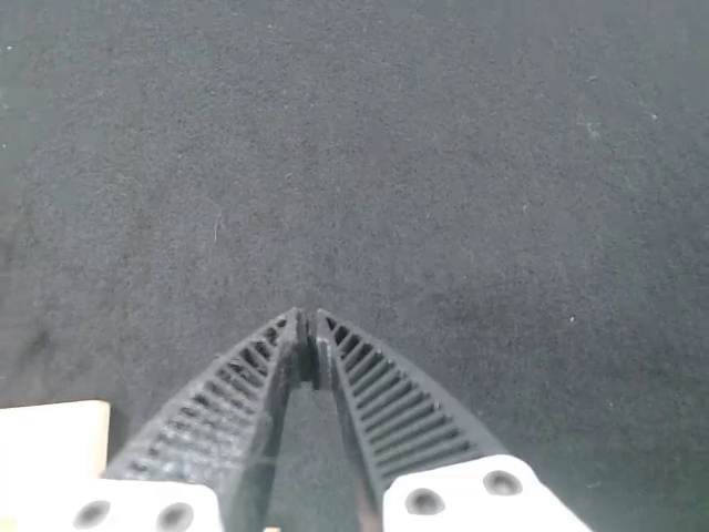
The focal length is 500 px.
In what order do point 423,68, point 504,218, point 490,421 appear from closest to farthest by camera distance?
1. point 490,421
2. point 504,218
3. point 423,68

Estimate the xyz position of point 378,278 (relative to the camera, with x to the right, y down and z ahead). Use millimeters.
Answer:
(12, 8, 193)

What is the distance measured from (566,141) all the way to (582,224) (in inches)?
1.52

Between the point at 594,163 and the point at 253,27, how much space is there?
6.66 inches

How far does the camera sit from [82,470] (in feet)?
0.55

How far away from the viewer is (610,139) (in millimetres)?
212

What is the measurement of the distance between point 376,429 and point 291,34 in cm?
20.8

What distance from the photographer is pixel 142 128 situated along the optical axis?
8.92 inches

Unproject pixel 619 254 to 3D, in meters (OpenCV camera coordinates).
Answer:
(0.103, -0.001, 0.192)

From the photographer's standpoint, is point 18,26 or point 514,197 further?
point 18,26

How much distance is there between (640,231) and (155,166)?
200mm

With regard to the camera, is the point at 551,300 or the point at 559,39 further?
the point at 559,39

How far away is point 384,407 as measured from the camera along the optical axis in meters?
0.10

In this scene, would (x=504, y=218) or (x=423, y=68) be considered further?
(x=423, y=68)

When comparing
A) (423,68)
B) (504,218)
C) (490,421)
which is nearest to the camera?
(490,421)

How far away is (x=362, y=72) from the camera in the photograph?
0.23 metres

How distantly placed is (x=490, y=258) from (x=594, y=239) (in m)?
0.04

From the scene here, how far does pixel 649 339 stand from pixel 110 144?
0.23 meters

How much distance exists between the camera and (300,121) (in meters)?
0.22

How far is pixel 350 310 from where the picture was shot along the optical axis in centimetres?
18.9

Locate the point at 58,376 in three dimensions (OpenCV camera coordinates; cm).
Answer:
(-10.7, 4.4, 18.6)

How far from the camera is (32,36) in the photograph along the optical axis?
0.828 ft

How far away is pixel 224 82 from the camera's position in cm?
23.4
